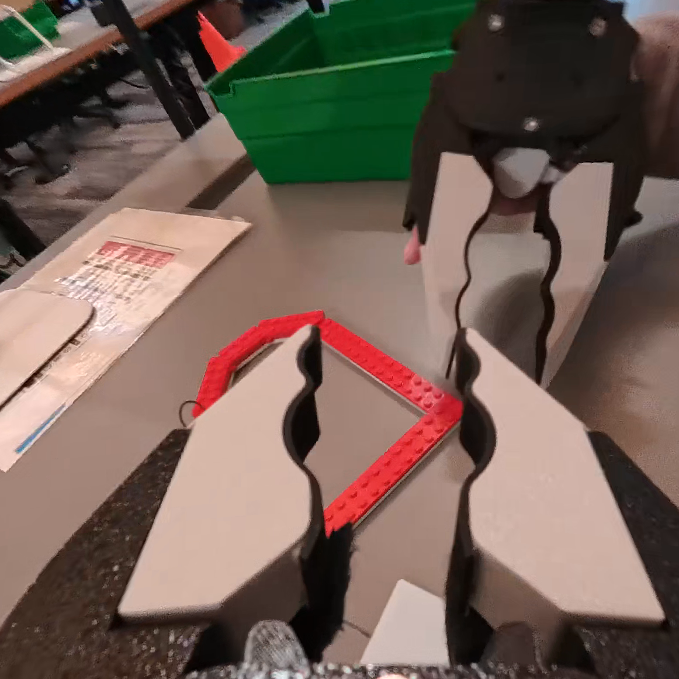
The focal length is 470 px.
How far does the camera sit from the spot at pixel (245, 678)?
0.050 m
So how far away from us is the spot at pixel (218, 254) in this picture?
0.452 m
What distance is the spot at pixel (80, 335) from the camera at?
0.431 m
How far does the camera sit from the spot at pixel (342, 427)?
0.274 m
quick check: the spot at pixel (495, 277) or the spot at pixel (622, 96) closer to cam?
The spot at pixel (622, 96)
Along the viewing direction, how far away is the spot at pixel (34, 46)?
1.815 m
